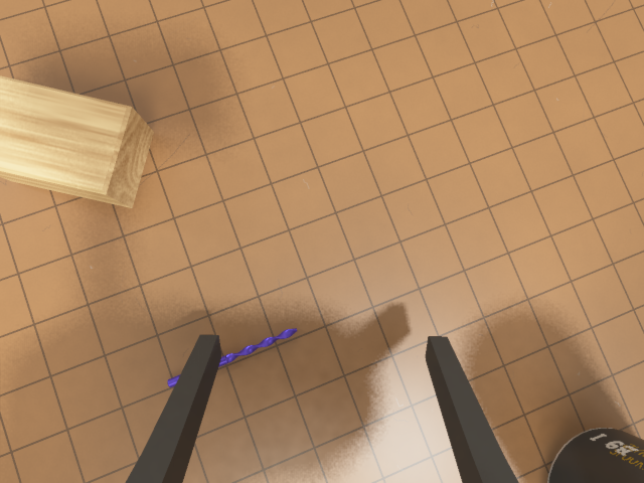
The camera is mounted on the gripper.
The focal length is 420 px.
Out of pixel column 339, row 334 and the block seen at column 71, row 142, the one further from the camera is pixel column 339, row 334.
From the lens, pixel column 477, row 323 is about 7 in away.
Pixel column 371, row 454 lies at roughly 7 in from the camera.
